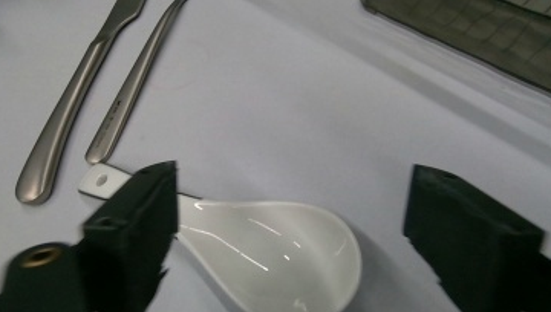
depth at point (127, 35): 0.21 m
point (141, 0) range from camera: 0.22 m
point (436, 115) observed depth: 0.15 m
